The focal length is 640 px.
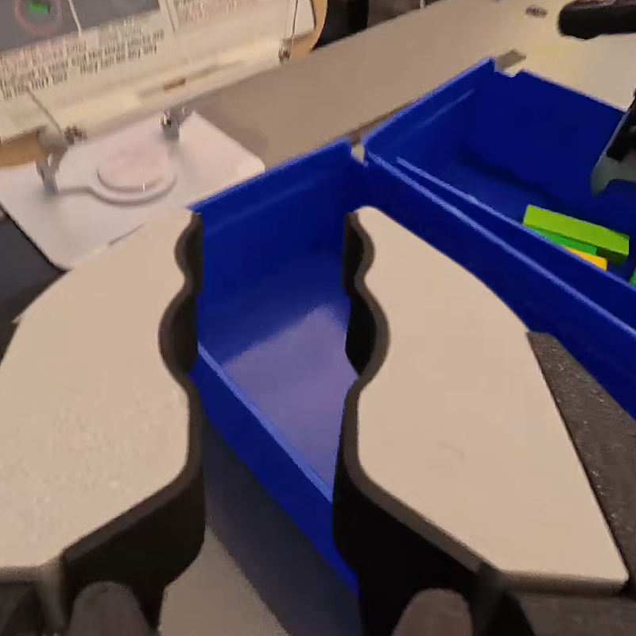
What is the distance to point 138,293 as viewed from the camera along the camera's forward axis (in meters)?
0.099

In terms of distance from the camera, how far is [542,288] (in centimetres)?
43.1

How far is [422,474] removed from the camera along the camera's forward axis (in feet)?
0.248

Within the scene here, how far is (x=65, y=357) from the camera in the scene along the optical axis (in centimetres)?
8.7

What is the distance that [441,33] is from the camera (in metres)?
0.863

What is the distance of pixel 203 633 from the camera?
1.182ft

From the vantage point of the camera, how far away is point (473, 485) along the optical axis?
7.5 centimetres

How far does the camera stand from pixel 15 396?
0.080 m
